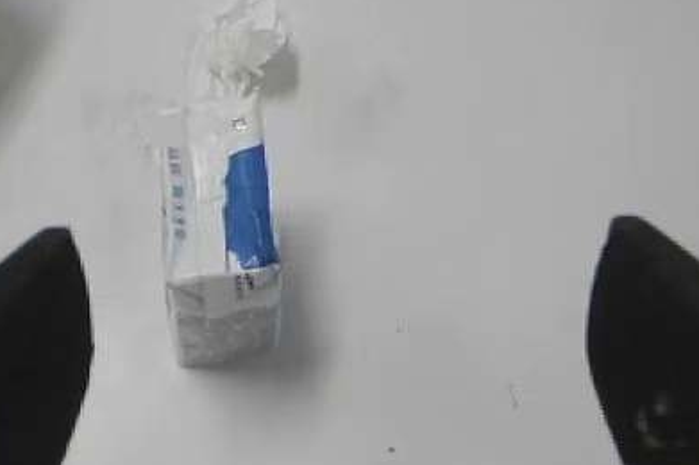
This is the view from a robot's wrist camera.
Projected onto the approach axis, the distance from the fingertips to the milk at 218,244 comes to 13 centimetres.
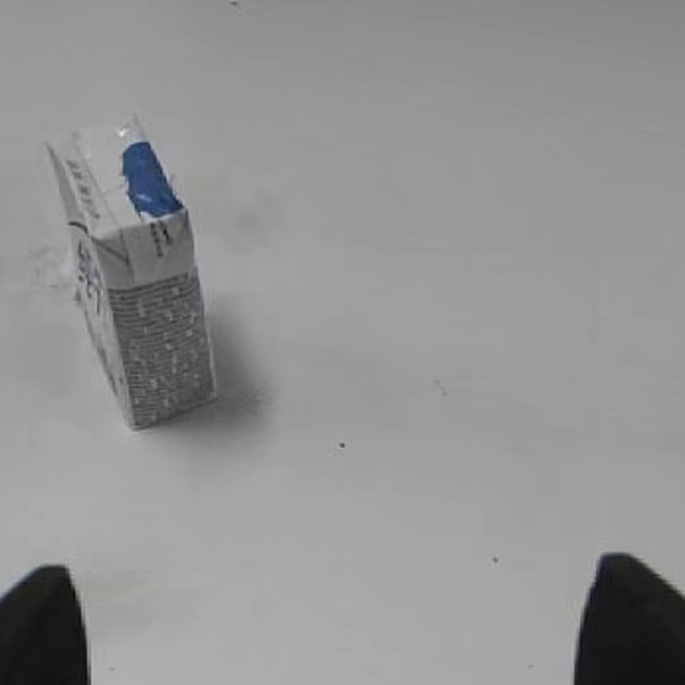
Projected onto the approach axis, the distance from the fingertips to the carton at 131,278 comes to 23 centimetres.
